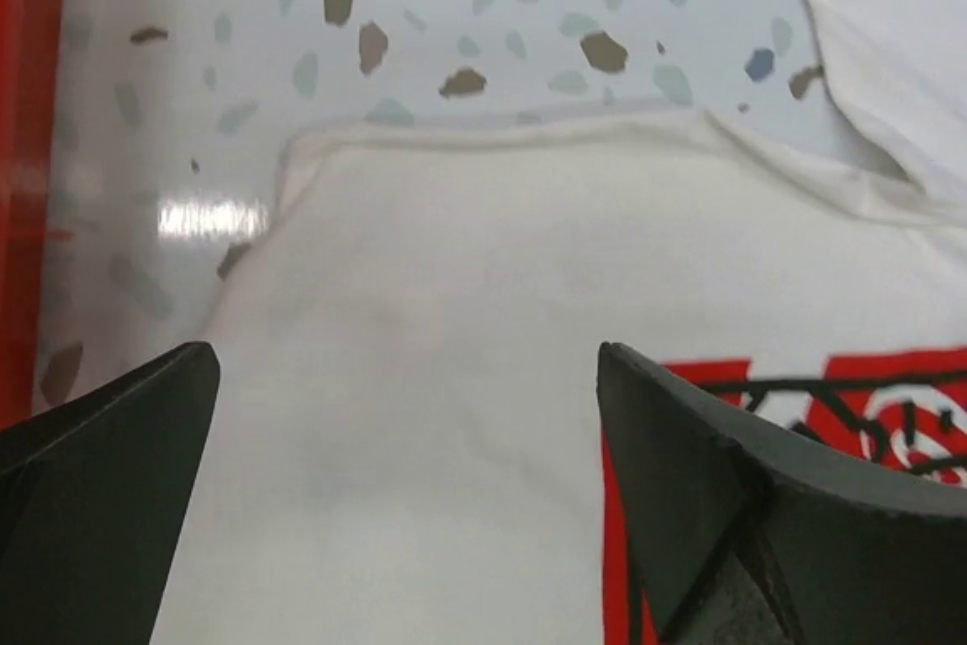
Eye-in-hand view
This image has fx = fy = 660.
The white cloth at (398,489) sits 14.1 cm from the gripper's fingertips.
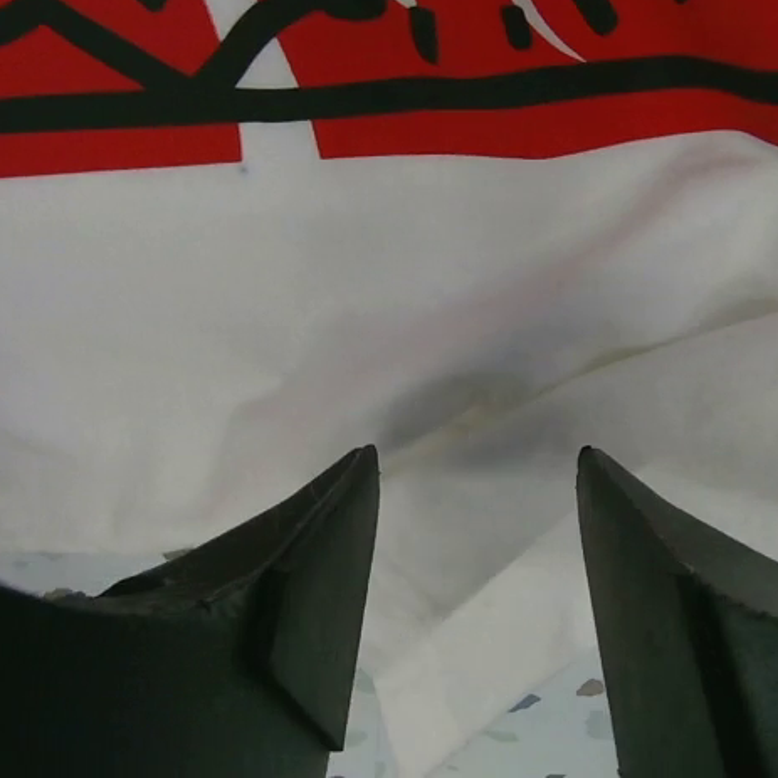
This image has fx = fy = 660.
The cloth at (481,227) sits 5.7 cm from the gripper's fingertips.
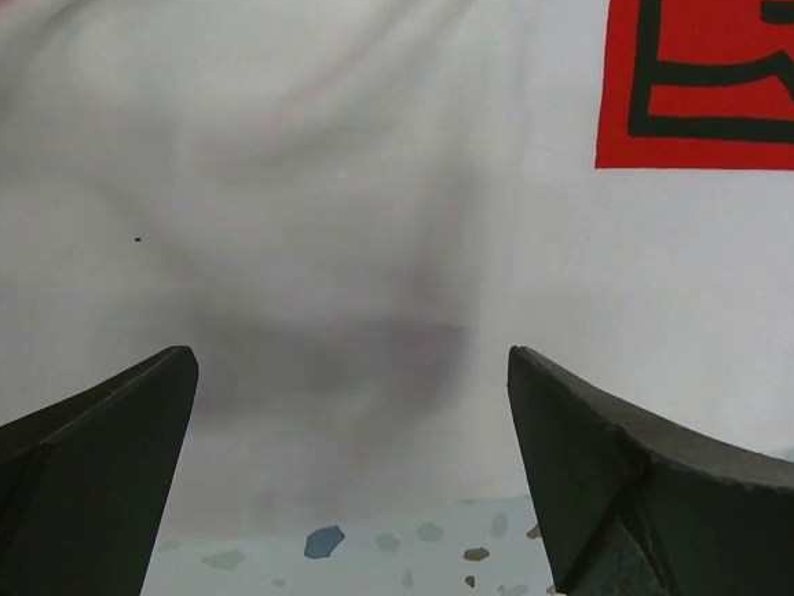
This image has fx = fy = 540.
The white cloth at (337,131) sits 6.7 cm from the gripper's fingertips.
